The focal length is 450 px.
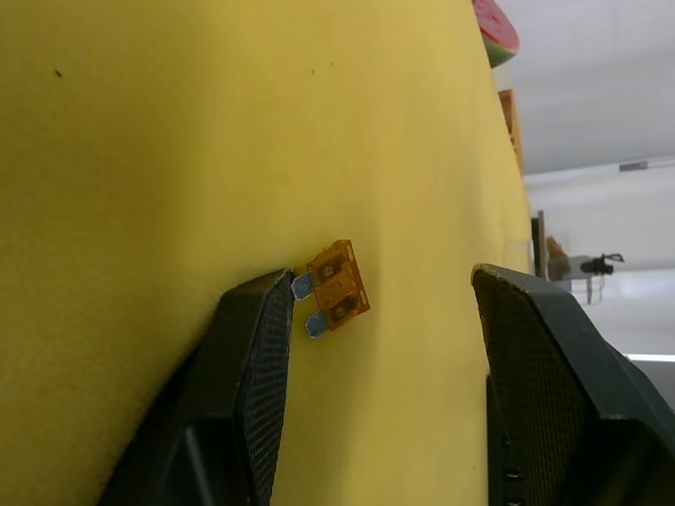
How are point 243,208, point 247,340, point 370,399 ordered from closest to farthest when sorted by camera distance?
1. point 247,340
2. point 243,208
3. point 370,399

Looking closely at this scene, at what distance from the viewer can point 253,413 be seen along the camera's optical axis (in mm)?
64

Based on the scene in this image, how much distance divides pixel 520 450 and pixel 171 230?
0.07 meters

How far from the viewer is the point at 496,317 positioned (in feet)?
0.28

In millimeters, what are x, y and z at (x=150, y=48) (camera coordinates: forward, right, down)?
(73, -30, -33)

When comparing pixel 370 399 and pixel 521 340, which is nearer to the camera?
pixel 521 340

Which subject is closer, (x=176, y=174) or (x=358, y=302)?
(x=176, y=174)

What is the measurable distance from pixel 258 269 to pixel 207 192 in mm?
19

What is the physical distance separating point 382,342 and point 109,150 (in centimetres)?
9.4

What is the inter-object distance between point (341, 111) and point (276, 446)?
91mm

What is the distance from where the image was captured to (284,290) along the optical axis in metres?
0.09

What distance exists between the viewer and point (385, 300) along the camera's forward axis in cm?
14.2

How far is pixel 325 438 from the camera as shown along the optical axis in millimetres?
104

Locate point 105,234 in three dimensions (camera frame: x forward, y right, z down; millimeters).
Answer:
(64, -33, -3)

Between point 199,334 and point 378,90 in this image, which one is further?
point 378,90

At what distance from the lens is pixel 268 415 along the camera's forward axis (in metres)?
0.07

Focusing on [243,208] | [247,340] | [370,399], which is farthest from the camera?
[370,399]

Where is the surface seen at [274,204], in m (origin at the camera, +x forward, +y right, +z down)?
(0.099, -0.014, -0.011)

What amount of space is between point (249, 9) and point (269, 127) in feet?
0.08

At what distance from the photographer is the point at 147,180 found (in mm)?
70

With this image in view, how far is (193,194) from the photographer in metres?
0.08

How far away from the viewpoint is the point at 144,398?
0.208ft
